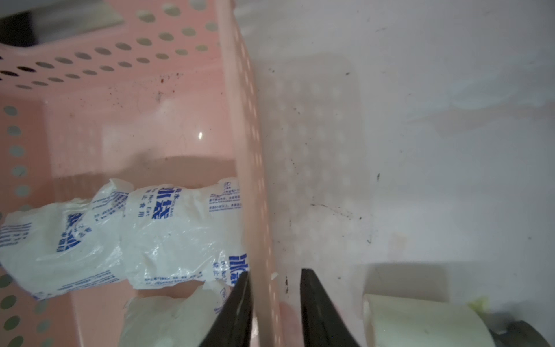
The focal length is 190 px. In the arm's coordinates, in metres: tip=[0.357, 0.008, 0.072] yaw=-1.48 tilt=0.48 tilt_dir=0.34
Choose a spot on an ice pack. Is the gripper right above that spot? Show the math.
Ice pack: pixel (168, 237)
Going straight down, the gripper lands at: (276, 280)
Gap right in the picture: about -0.071 m
Gap up in the picture: about 0.011 m
Picture right, in the arm's axes = (cos(yaw), sin(yaw)) = (cos(-1.48), sin(-1.48)) = (0.091, -0.996)
Picture up, in the arm's axes = (-sin(yaw), cos(yaw)) = (0.996, 0.091)
Move = gap right * picture right + gap up * picture up = -0.071 * (0.091, -0.996) + 0.011 * (0.996, 0.091) = (0.004, 0.072) m
Target = tip + move = (0.357, 0.008) + (0.004, 0.072) = (0.361, 0.080) m
Distance to move = sqrt(0.004^2 + 0.072^2) = 0.072 m
Lined up (within 0.02 m)? 0.072 >= 0.02, so no
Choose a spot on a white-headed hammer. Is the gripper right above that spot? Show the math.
White-headed hammer: pixel (420, 321)
Going straight down, the gripper lands at: (276, 280)
Gap right in the picture: about 0.081 m
Gap up in the picture: about -0.029 m
Picture right, in the arm's axes = (cos(yaw), sin(yaw)) = (cos(-1.48), sin(-1.48)) = (0.091, -0.996)
Picture up, in the arm's axes = (-sin(yaw), cos(yaw)) = (0.996, 0.091)
Move = gap right * picture right + gap up * picture up = 0.081 * (0.091, -0.996) + (-0.029) * (0.996, 0.091) = (-0.022, -0.083) m
Target = tip + move = (0.357, 0.008) + (-0.022, -0.083) = (0.335, -0.075) m
Distance to move = sqrt((-0.022)^2 + (-0.083)^2) = 0.086 m
Lined up (within 0.02 m)? 0.086 >= 0.02, so no
